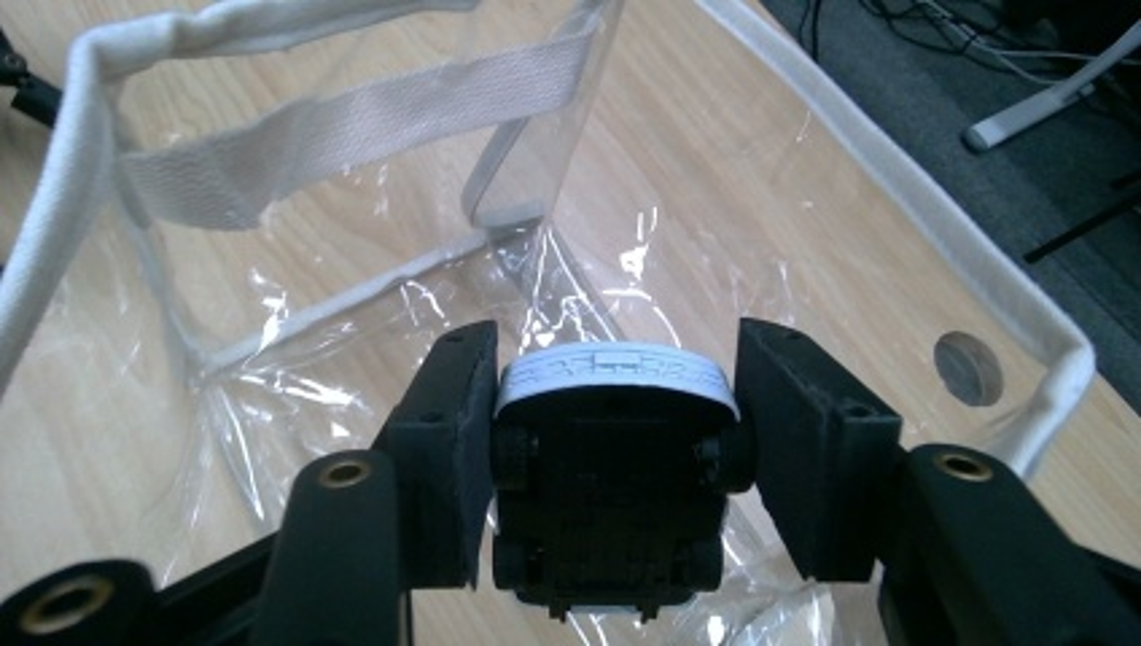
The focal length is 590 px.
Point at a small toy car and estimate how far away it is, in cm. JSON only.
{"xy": [612, 456], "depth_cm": 9.2}
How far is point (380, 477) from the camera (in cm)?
6.4
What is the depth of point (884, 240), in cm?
38.4
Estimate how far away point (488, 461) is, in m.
0.089
